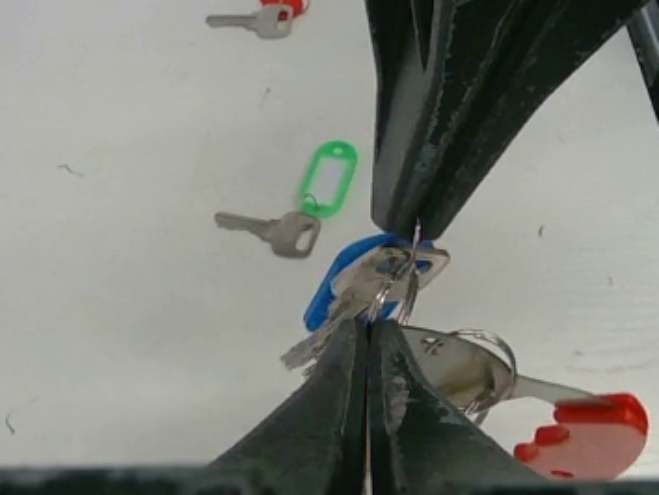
From the camera, how far is point <440, 311> (cm)?
32 centimeters.
I'd like to know the distance between point <440, 311> and point <99, 250>. In cm, please.
Somewhere around 16 centimeters.
Is point <367, 386> in excess of 4.9 centimeters from the lens?
Yes
Can you see whether point <296, 47> or point <99, 250> is farther from the camera?
Farther: point <296, 47>
Let me know the depth of point <265, 240>. In cm, please.
Point <265, 240> sits about 35 centimeters away.
Straight-line distance, point <367, 386> to point <265, 240> (cm)?
Roughly 24 centimeters.
Does point <572, 170> sit beyond the 50 centimeters mark from the camera?
No
